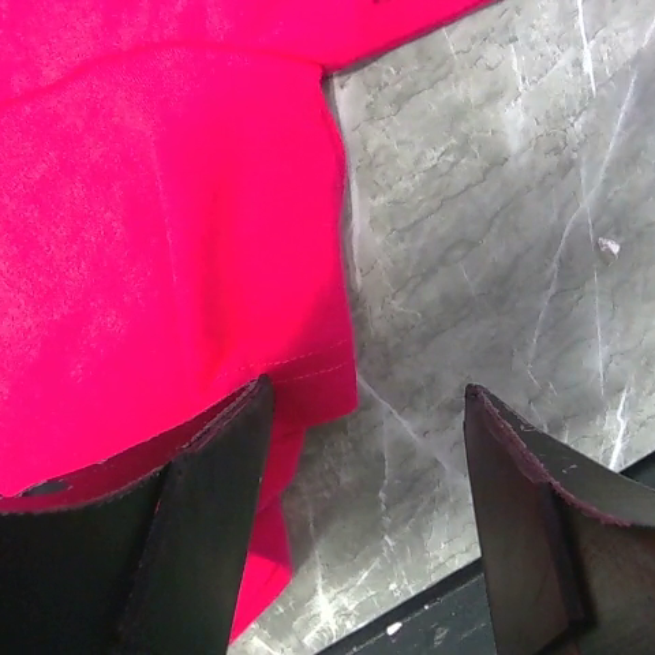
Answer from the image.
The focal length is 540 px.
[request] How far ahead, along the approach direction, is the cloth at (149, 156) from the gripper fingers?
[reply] 47 millimetres from the fingertips.
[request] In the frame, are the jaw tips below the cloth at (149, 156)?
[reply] Yes.
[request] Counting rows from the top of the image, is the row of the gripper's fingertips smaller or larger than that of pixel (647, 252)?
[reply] The row number is larger for the gripper's fingertips.
